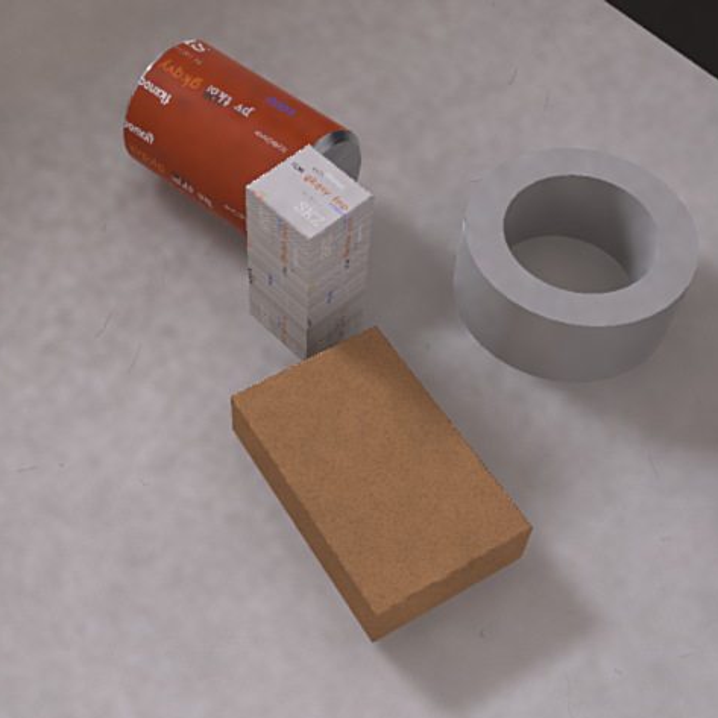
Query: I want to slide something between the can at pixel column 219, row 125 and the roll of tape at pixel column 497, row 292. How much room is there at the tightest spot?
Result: 0.062 m.
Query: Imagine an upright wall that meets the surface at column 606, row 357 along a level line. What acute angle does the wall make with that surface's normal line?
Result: 90°.
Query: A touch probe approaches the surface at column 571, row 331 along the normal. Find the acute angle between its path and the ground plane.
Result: 2°.
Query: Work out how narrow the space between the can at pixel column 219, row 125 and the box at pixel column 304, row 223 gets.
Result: 0.006 m.
